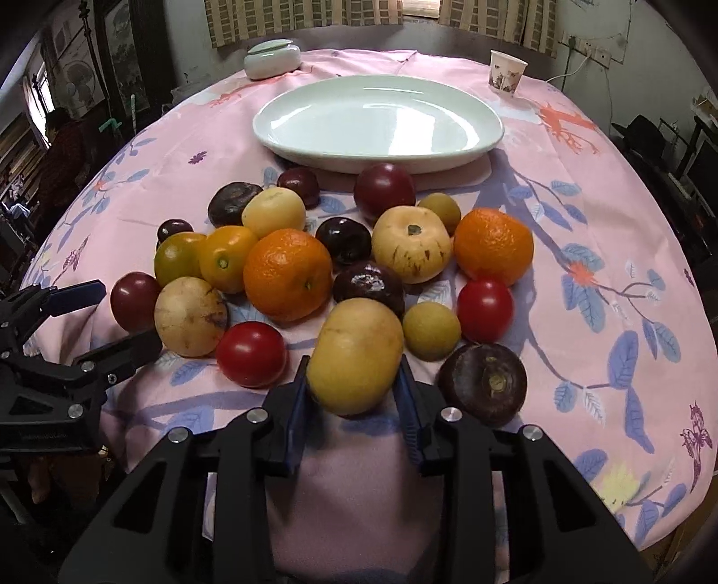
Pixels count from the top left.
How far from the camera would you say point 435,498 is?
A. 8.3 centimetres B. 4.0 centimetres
A
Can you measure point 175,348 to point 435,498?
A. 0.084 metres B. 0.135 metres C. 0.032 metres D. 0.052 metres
B
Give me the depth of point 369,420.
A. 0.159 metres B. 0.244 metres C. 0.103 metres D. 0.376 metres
C
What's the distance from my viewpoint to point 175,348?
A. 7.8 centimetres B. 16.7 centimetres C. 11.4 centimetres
C
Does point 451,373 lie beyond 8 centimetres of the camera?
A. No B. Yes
B
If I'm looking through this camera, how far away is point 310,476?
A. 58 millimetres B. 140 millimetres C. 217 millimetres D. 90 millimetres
D
